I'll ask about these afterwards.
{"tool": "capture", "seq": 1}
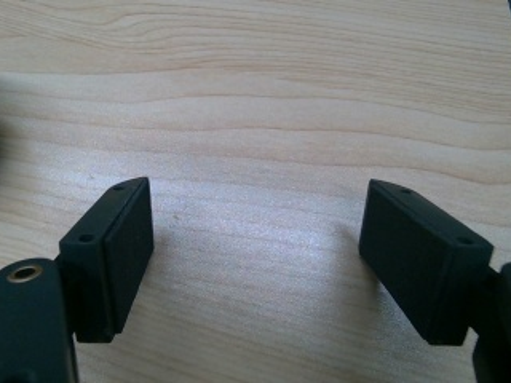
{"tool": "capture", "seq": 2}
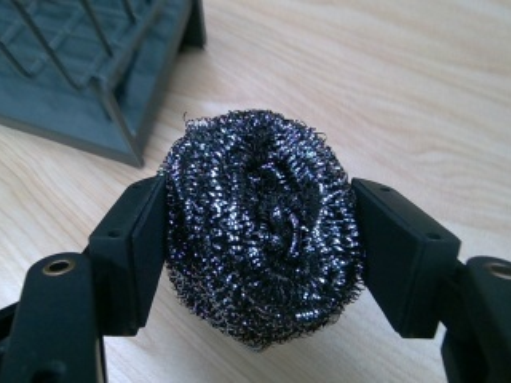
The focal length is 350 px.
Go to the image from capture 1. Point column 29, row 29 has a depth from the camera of 148 mm.
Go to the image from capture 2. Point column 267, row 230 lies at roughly 87 mm from the camera.
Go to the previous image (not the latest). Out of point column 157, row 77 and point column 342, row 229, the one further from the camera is point column 157, row 77.
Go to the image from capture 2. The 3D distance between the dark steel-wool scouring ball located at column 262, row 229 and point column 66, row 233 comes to 125 mm.
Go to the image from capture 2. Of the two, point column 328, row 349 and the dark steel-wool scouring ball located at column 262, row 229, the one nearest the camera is the dark steel-wool scouring ball located at column 262, row 229.
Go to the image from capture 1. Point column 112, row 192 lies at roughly 81 mm from the camera.
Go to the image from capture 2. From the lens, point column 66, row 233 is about 166 mm away.
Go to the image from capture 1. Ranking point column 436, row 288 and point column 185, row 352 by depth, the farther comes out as point column 185, row 352.
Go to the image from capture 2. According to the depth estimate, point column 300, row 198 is 93 mm from the camera.
